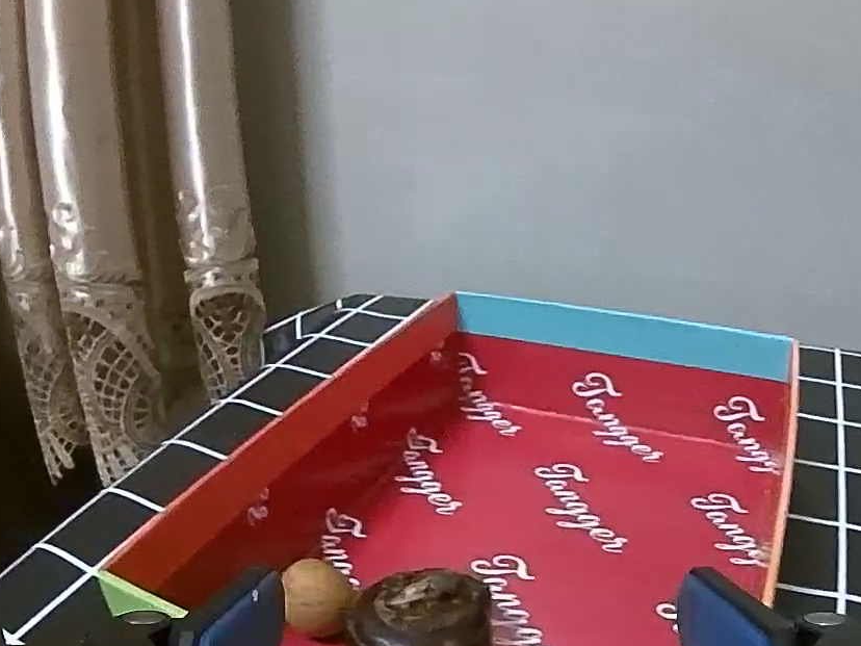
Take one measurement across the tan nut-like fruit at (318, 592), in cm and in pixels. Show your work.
Actual size ≈ 2.5 cm
Edges: (318, 560), (318, 638)
Size in the image = 638 - 560 = 78 px
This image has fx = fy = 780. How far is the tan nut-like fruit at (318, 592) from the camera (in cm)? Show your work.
Depth = focal length * actual size / size in the image = 780 * 2.5 / 78 = 25.0 cm
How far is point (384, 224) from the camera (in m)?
0.591
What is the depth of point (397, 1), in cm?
51.0
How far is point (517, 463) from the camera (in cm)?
34.3
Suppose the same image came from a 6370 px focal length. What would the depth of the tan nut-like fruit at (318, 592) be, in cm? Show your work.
Depth = focal length * actual size / size in the image = 6370 * 2.5 / 78 = 204.2 cm
